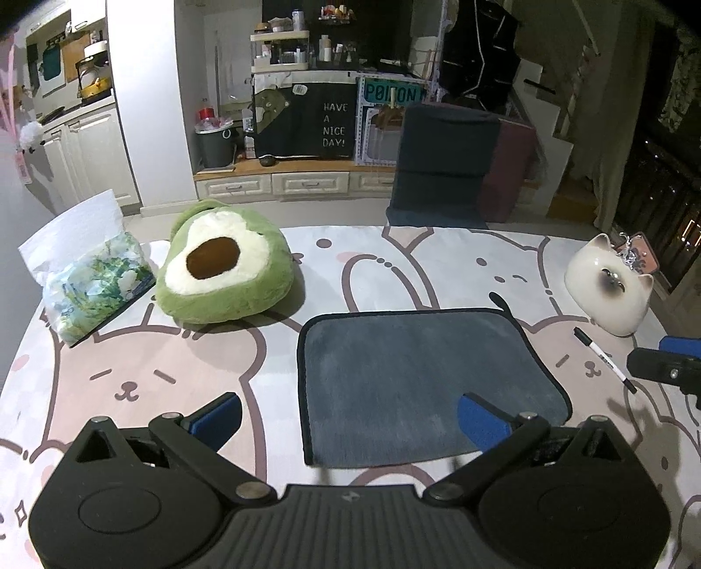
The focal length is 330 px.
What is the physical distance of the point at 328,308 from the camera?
0.43 m

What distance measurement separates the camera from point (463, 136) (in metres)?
0.98

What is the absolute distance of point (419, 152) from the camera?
1020mm

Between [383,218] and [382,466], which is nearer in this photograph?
[382,466]

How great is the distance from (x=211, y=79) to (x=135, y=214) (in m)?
1.10

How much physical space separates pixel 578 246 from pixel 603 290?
0.805ft

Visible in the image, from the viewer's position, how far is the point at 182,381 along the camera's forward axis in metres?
0.34

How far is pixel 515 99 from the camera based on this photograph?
1514 millimetres

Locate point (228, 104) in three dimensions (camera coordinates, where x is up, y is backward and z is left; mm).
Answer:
(1515, -1821, 847)

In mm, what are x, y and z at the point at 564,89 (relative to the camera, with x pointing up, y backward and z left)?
(1557, -1423, -1456)

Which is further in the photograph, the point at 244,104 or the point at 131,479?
the point at 244,104

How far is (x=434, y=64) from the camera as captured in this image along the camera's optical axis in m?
1.40

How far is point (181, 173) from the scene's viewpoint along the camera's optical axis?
5.719 feet

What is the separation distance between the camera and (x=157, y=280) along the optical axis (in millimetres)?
357

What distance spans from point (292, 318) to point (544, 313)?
380mm

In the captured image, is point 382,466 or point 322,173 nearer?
point 382,466

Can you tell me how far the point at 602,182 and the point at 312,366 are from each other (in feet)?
10.27

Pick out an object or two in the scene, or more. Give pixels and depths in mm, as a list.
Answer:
- white ceramic cat (614, 288): 396 mm
- green avocado plush (223, 272): 345 mm
- grey-blue towel (420, 376): 357 mm
- table (131, 385): 328 mm
- plastic bag (88, 272): 347 mm
- black-capped marker (604, 358): 390 mm
